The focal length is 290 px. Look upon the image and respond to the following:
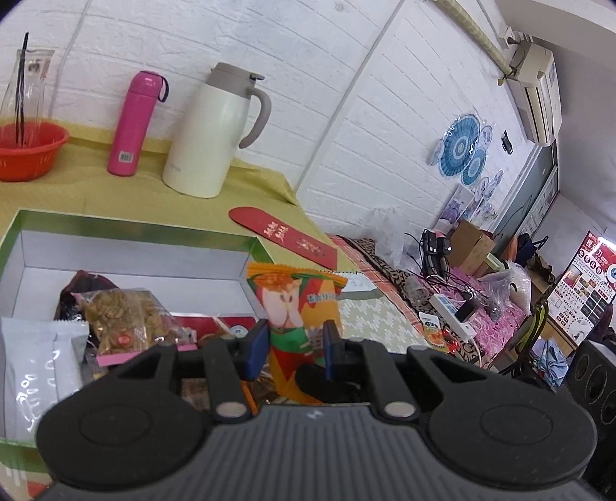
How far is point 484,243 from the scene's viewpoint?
54.15 inches

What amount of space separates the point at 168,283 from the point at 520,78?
1499 millimetres

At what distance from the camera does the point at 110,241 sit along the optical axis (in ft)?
0.750

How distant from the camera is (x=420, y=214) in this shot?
122.3cm

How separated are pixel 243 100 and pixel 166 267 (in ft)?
1.129

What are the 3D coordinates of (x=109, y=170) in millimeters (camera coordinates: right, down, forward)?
(-390, -160, 416)

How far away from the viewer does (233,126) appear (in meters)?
0.474

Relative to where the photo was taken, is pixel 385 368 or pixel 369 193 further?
pixel 369 193

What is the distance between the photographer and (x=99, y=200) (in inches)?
13.46

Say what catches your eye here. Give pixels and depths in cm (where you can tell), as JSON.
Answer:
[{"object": "cream jug", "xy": [210, 130], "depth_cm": 45.5}, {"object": "desk", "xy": [192, 208], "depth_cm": 47.0}, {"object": "white pouch", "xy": [39, 354]}, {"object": "pink flask", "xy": [133, 123], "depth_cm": 39.0}, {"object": "red bowl", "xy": [27, 150]}, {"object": "glass carafe", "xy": [27, 84]}]

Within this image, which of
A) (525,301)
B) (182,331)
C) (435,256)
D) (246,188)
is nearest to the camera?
(182,331)

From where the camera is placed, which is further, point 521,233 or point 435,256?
point 521,233

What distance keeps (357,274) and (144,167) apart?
1.597 feet

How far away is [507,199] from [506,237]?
69.2cm

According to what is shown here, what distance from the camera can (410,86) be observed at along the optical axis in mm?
754

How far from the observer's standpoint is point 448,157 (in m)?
1.084

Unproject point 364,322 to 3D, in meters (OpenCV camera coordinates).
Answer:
(0.071, 0.099, 0.422)

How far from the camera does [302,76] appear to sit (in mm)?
582
